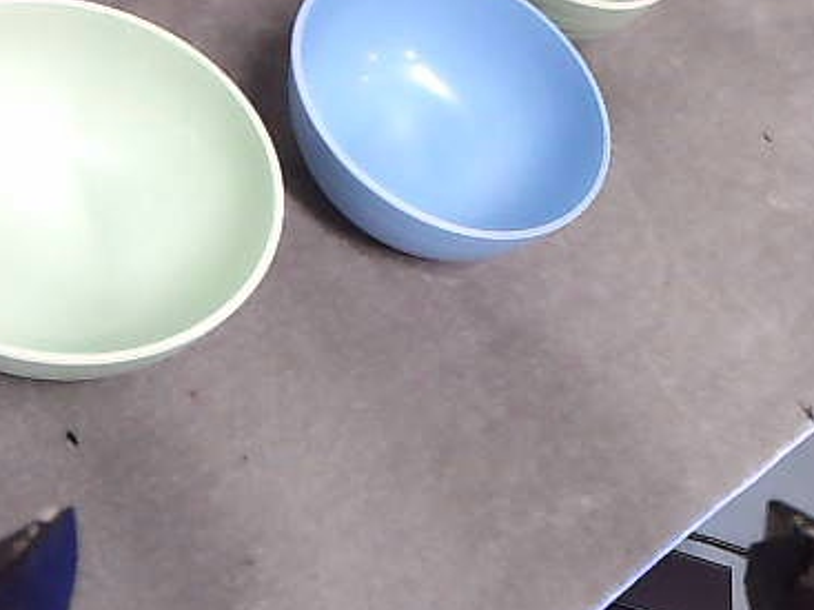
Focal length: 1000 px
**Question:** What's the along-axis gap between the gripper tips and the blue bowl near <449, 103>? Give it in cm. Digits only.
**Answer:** 34.8

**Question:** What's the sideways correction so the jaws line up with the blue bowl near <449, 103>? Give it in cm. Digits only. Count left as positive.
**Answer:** -1.3

